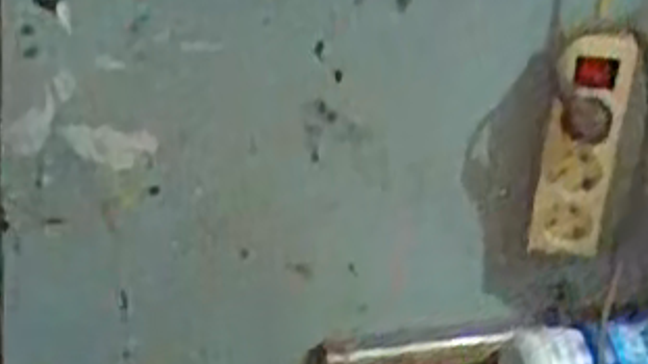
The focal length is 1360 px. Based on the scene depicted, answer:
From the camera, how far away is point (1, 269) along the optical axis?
39.79 inches

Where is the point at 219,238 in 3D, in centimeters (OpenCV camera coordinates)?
(-7.6, 4.1, 98.8)

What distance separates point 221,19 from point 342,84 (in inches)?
4.69

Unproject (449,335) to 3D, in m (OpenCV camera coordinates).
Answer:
(0.097, 0.120, 1.060)

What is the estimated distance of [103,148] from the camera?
0.94 m

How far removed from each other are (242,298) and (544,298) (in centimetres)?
23.4

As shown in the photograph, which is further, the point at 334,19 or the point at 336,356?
the point at 336,356

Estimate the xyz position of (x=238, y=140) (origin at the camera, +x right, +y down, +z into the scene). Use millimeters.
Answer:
(-63, -31, 1000)

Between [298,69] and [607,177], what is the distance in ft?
0.76

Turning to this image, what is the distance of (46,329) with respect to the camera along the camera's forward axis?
1092 millimetres

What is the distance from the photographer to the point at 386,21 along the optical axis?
912 mm

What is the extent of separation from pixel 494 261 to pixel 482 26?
0.18 meters

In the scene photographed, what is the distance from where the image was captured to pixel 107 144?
3.103 feet

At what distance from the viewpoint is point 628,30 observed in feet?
2.94

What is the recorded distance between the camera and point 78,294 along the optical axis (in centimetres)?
105.6

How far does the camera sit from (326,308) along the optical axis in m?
1.10

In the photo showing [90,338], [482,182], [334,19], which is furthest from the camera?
[90,338]

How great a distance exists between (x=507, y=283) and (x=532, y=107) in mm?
155

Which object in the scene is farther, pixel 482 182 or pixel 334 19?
pixel 482 182

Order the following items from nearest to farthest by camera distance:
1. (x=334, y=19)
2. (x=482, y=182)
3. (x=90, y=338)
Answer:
(x=334, y=19) < (x=482, y=182) < (x=90, y=338)

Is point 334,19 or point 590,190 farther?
point 590,190

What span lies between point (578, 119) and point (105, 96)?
31.6 cm

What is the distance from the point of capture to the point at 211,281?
3.381ft
